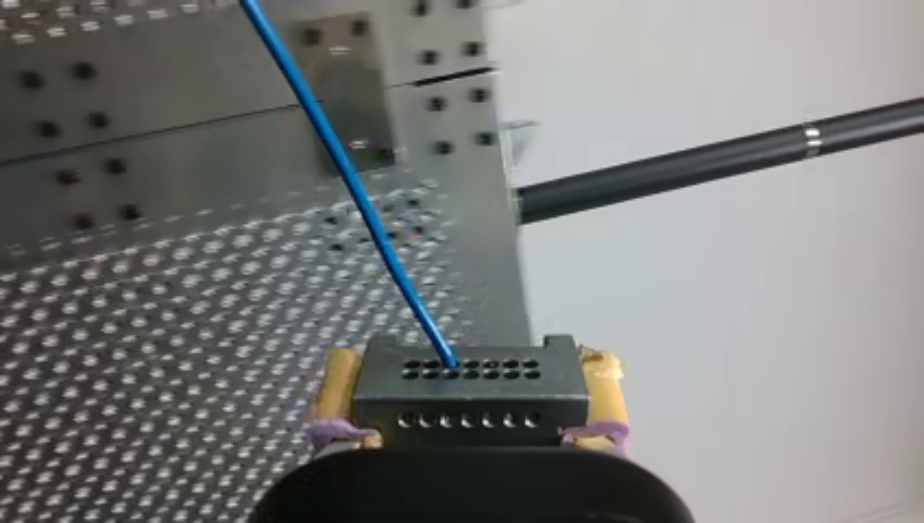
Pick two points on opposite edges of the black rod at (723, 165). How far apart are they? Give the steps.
Actual size ≈ 2.8 cm
Edge pixels: (718, 144), (726, 178)
Apparent size = √((726 − 718)² + (178 − 144)²) = 35 px
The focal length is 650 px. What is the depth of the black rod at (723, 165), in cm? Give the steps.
Depth = focal length × actual size ÷ apparent size = 650 × 2.8 ÷ 35 = 52.0 cm
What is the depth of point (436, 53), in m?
0.44
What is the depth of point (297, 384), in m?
0.49
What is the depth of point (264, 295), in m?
0.47
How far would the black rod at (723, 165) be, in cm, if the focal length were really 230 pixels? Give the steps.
Depth = focal length × actual size ÷ apparent size = 230 × 2.8 ÷ 35 = 18.4 cm
